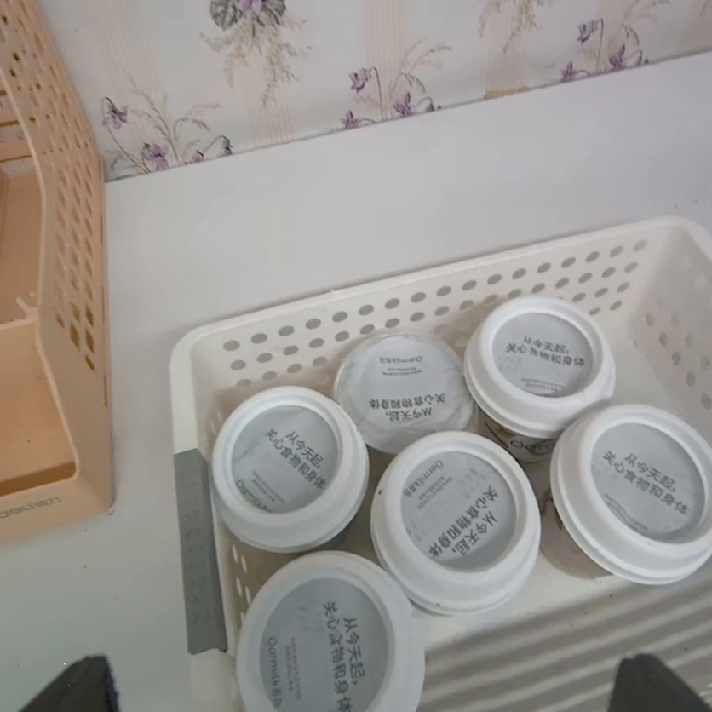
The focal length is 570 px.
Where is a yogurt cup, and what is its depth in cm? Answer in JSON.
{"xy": [452, 509], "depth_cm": 24.6}
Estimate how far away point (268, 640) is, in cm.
21.5
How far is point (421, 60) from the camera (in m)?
0.53
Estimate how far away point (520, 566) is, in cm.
22.5
